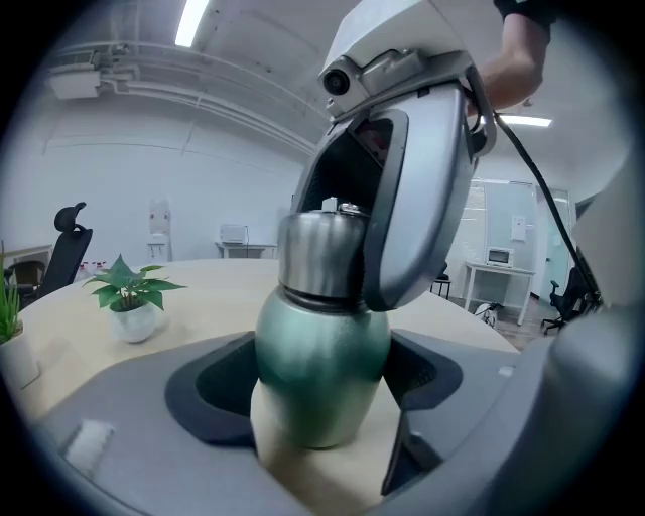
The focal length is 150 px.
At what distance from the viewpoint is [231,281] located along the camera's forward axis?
37.3 cm

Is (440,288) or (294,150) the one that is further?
(294,150)

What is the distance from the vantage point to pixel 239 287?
13.26 inches

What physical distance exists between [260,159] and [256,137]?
449 mm

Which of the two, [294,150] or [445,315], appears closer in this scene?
[445,315]

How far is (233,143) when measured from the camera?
77.51 inches

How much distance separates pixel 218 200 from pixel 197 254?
0.887m

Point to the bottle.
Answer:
[319, 353]

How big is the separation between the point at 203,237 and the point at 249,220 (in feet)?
2.655

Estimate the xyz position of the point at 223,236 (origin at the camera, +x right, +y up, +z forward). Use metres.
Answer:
(-1.192, 0.247, 1.652)

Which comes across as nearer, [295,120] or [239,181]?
[239,181]

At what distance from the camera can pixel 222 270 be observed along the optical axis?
0.470 meters

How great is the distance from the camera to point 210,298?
0.831 ft

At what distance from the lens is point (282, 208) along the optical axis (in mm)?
2888

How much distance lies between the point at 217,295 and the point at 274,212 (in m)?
2.754

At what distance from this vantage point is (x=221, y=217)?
6.815 feet

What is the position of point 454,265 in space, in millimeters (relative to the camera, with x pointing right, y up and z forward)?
(2637, -179, 2452)

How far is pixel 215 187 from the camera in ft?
6.329
